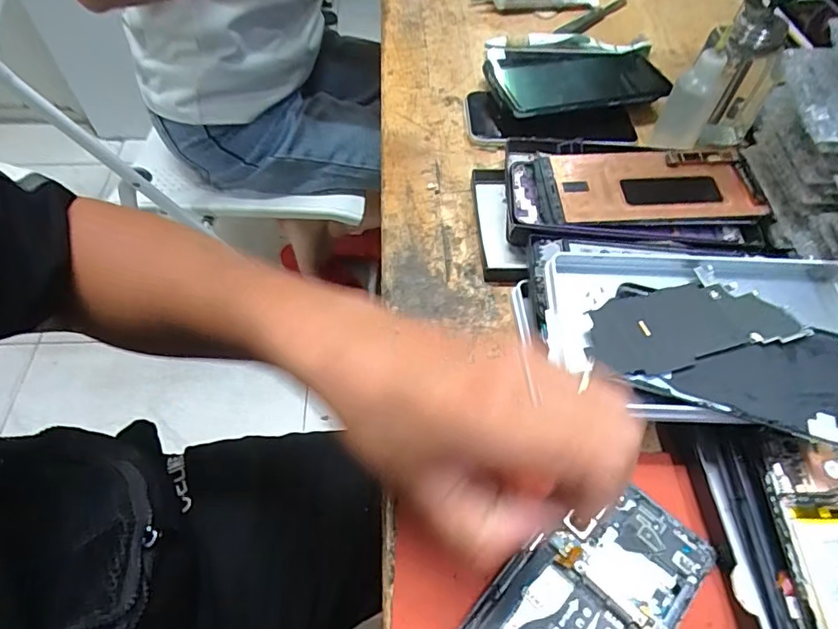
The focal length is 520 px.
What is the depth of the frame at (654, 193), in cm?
38.1
